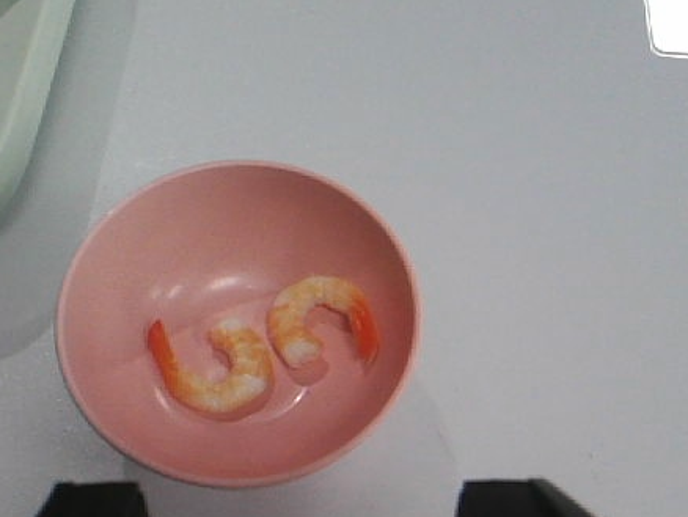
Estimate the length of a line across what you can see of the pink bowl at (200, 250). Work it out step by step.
True size ≈ 13.1 cm
Edge pixels: (57, 324), (417, 324)
Apparent size = 417 − 57 = 360 px
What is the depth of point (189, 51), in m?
0.41
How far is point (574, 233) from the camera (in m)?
0.36
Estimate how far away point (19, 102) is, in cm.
32.8
